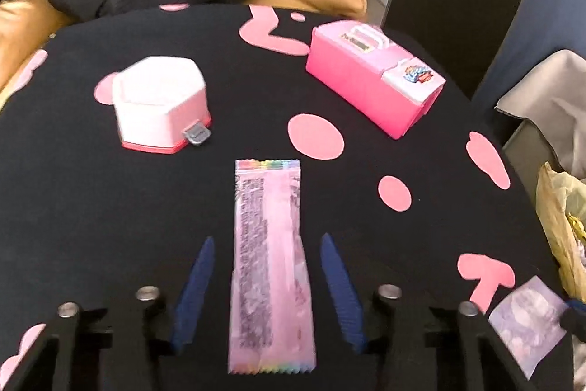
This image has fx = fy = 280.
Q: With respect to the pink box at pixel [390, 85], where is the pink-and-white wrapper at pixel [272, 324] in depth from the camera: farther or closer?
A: closer
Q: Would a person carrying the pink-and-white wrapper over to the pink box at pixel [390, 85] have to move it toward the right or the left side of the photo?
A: right
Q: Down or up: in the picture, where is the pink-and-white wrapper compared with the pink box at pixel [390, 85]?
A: down
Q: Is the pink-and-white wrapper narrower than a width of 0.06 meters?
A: yes
